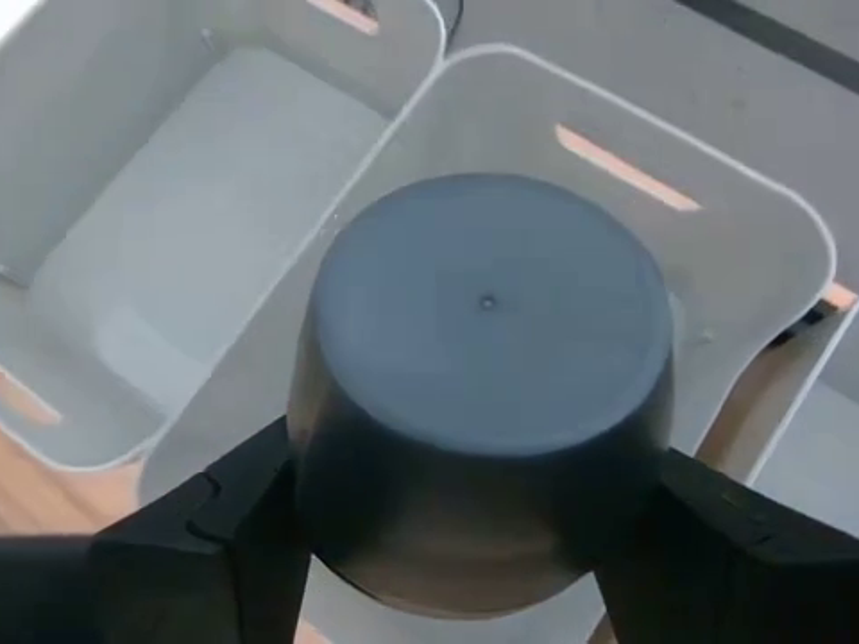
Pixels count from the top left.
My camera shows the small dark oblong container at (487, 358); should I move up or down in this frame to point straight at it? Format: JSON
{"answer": "up"}
